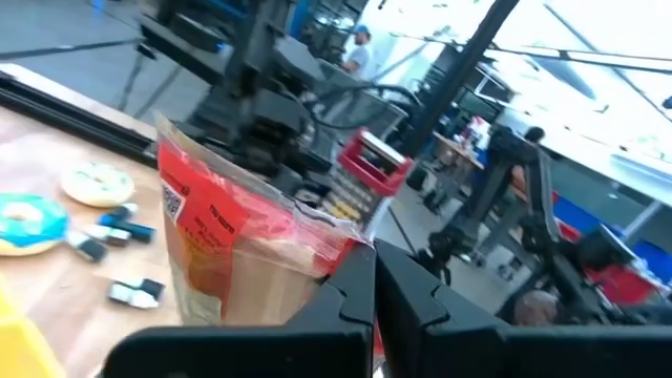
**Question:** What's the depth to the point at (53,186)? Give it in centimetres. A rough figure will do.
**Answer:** 45 cm

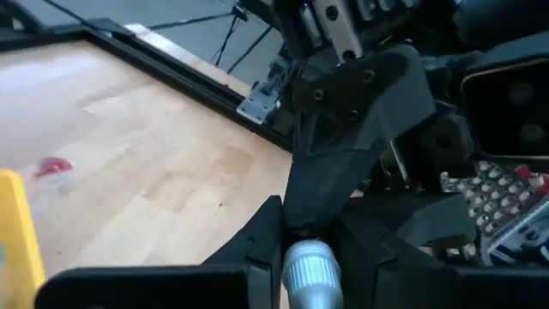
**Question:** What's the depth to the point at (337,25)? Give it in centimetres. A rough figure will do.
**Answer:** 12 cm

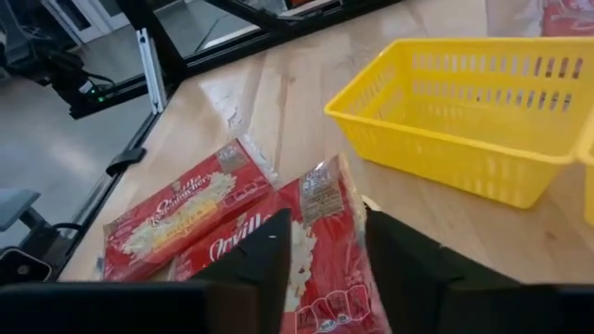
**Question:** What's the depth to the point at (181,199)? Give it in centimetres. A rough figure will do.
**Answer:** 29 cm

